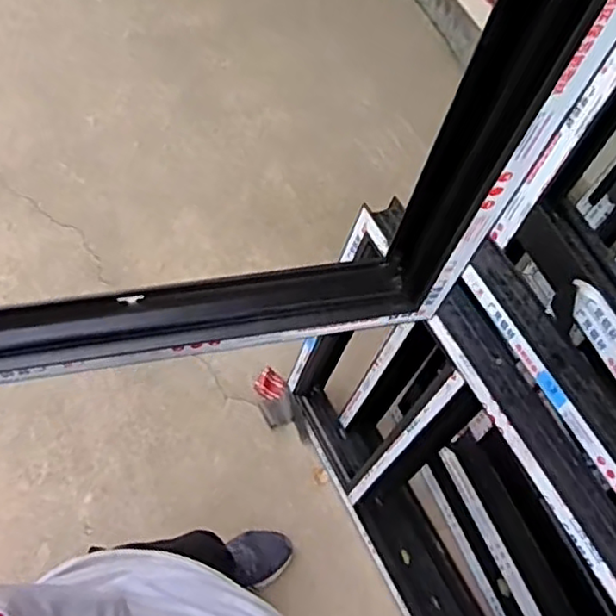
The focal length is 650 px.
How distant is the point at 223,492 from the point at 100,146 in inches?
44.78

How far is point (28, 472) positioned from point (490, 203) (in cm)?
133.5

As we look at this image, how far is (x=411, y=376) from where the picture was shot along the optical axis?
1.319m

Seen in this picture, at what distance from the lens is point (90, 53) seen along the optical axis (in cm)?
213.8

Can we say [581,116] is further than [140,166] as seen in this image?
No

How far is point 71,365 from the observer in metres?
0.711

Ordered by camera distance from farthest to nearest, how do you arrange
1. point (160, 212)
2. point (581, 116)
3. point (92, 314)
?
point (160, 212), point (581, 116), point (92, 314)

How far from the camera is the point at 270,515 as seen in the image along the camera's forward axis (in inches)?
57.93

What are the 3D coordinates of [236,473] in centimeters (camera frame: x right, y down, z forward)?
(-16.9, 39.1, 152.8)

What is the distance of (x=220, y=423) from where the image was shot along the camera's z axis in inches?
62.08

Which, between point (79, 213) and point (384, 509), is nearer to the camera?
point (384, 509)

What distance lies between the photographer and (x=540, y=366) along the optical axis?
0.917 metres

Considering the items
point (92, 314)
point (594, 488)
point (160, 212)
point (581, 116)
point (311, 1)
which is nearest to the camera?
point (92, 314)

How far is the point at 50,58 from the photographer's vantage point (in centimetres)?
211.2

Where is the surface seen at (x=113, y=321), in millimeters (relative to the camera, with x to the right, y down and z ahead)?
(-215, 15, 717)

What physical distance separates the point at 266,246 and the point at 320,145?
0.390 meters

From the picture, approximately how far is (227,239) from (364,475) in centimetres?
76.6

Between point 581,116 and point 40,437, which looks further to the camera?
point 40,437

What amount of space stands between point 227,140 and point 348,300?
1.354 metres

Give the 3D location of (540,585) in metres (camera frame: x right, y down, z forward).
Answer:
(0.462, 0.552, 1.286)

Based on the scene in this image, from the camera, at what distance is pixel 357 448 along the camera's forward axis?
1488mm

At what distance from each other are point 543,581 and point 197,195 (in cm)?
132.0

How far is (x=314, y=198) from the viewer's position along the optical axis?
6.489 feet
